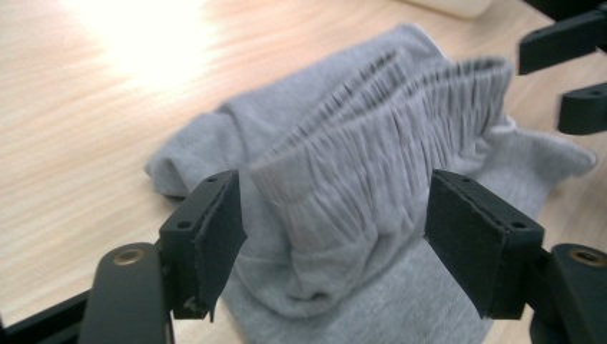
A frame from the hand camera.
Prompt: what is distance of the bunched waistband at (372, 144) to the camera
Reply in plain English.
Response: Maybe 15.3 centimeters.

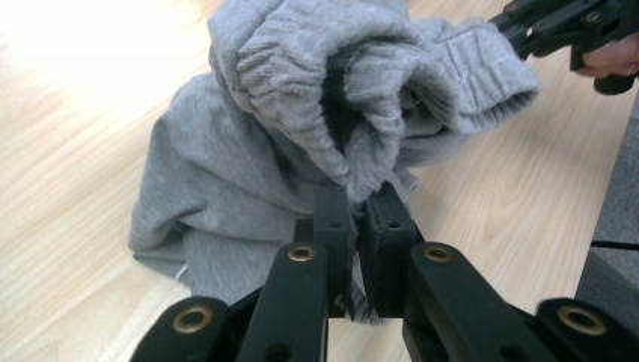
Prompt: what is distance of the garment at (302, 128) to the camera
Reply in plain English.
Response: Maybe 9.1 centimeters.

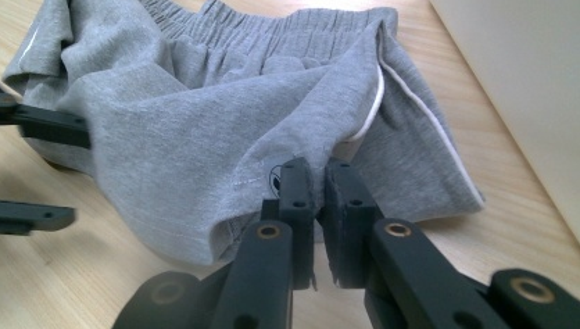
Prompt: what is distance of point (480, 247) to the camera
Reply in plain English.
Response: Maybe 15.0 centimeters.

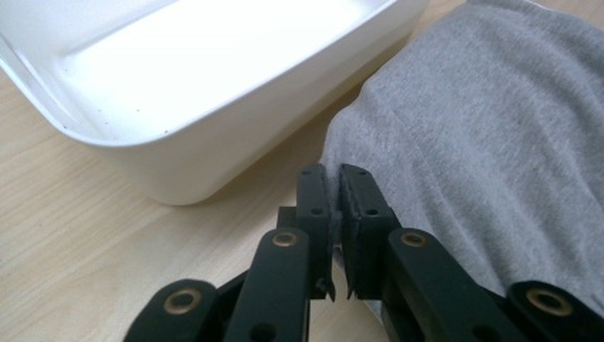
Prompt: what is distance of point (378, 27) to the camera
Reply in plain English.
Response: Maybe 18.8 centimeters.

